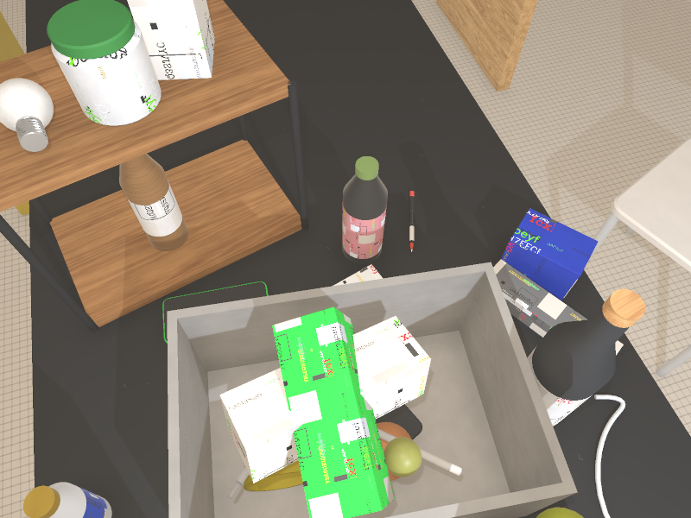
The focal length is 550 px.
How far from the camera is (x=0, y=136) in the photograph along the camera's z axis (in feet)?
1.93

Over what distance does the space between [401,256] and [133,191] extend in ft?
1.31

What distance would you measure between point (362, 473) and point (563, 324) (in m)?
0.26

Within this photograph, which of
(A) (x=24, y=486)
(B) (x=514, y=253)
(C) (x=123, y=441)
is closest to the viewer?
(C) (x=123, y=441)

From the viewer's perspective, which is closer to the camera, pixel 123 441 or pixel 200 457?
pixel 200 457

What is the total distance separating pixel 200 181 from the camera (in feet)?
2.99

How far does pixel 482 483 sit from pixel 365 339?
0.25 meters

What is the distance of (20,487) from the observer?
150.2cm

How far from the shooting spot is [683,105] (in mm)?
2329

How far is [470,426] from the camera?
2.346 feet

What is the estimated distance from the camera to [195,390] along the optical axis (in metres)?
0.65

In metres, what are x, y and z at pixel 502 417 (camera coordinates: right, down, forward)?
(0.190, 0.192, 0.662)

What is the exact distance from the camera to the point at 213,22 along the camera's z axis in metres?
0.70

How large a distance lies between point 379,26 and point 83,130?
29.96 inches

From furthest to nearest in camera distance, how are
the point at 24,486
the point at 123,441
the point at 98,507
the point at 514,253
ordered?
the point at 24,486, the point at 514,253, the point at 123,441, the point at 98,507

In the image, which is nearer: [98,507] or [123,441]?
[98,507]

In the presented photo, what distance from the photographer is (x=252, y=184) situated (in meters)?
0.91

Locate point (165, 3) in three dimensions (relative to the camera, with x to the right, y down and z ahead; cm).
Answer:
(-18.4, -26.1, 56.0)

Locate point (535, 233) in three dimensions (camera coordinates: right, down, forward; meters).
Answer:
(0.274, -0.037, 0.792)

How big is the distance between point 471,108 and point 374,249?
1.296 ft

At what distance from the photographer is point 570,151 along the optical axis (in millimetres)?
2183

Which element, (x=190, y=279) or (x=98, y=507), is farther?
(x=190, y=279)

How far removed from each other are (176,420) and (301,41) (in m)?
0.85
